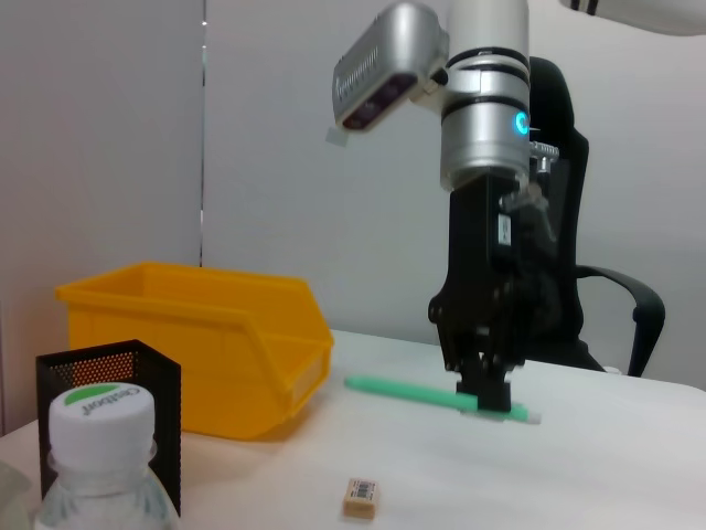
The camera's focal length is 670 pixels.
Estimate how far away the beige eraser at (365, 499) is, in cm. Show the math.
True span: about 2.3 cm
Edges: (345, 496), (377, 502)
Span in pixels = sqrt((377 - 345)^2 + (502 - 496)^2) = 33 px
Depth = focal length * true span / span in pixels = 670 * 2.3 / 33 = 46.7 cm
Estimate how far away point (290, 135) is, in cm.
91.6
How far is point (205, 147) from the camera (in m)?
0.951
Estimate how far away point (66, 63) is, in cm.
64.6
